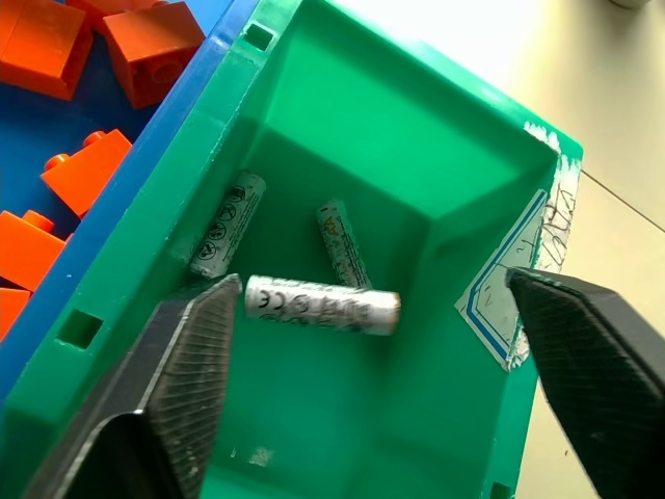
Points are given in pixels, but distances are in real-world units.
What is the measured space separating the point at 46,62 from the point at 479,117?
0.16 m

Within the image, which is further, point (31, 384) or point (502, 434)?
point (502, 434)

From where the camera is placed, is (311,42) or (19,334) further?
(311,42)

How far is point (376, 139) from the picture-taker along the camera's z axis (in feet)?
0.58

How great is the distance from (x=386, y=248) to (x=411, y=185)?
33 millimetres

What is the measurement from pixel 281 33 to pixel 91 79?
98 millimetres

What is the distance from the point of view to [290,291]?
0.13 metres

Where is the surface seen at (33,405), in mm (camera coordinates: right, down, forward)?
(-56, 30, 78)

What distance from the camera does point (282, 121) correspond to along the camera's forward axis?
18.8 centimetres

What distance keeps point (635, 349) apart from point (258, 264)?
0.14 m

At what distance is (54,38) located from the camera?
0.512 feet

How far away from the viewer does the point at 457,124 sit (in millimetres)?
154

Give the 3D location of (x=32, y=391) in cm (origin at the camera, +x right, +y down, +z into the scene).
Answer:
(-5.7, 2.8, 7.9)

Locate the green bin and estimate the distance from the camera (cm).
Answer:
(437, 156), 17.3 cm

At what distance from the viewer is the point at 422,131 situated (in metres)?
0.16

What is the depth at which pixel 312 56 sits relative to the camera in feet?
0.48

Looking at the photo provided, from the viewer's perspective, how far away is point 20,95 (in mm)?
160

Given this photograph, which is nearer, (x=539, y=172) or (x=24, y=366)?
(x=24, y=366)
